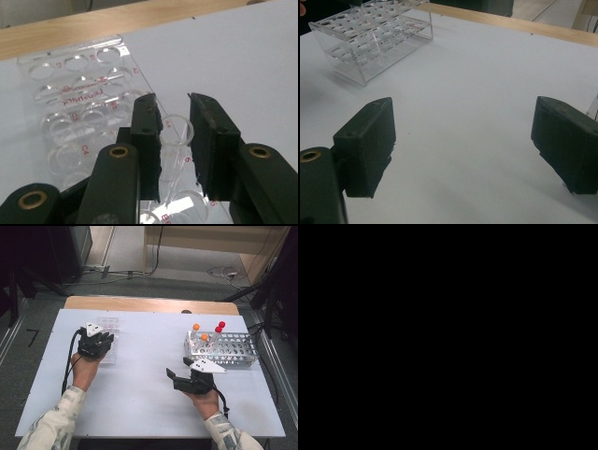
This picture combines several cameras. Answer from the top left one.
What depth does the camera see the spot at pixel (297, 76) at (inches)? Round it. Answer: 11
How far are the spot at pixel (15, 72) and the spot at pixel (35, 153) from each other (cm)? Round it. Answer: 11
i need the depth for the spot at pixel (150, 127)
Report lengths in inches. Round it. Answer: 3
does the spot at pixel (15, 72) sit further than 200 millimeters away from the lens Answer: Yes
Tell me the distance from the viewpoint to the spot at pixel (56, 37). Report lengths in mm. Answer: 336
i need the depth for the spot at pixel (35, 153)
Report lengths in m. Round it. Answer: 0.20
